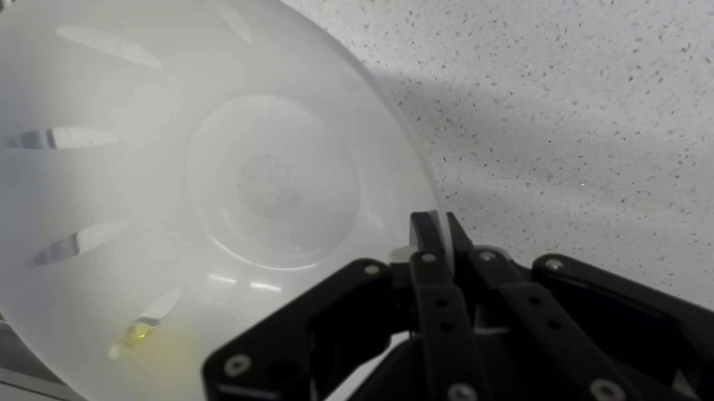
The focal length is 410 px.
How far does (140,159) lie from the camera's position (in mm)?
220

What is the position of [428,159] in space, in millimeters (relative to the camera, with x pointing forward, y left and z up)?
(300, -50, 27)

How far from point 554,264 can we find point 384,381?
66 millimetres

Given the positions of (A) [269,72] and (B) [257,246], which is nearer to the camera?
(A) [269,72]

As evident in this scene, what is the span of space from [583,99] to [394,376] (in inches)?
9.83

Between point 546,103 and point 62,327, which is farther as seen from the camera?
point 546,103

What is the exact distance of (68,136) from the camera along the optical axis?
19.6 centimetres

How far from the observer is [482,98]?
0.27 metres

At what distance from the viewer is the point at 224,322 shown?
0.24m

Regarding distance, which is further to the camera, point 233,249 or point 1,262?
point 233,249

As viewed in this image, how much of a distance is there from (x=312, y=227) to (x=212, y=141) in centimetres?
7.5

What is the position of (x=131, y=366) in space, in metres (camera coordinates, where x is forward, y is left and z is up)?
(0.206, 0.116, -0.086)

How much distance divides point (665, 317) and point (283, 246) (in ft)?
0.65

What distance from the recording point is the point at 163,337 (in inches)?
8.71

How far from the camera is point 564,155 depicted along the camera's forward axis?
28.2cm

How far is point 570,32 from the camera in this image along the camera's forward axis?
0.816 ft

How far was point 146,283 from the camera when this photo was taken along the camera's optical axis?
22.9cm

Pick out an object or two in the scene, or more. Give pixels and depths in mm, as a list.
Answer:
- bowl (273,184): 239 mm
